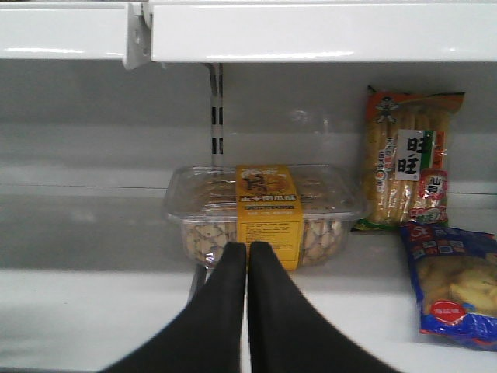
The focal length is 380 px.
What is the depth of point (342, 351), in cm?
6.4
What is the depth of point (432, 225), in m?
0.516
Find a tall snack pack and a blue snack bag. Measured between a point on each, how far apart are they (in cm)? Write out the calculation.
Tall snack pack: at (404, 174), depth ≈ 54.2 cm
Blue snack bag: at (453, 260), depth ≈ 43.7 cm
Offset across the image ≈ 9.8 cm
Depth offset = 54.2 - 43.7 = 10.5 cm
Total distance = √(offset across the image² + depth offset²) = √(9.8² + 10.5²) = 14.4 cm
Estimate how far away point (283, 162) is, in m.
0.629
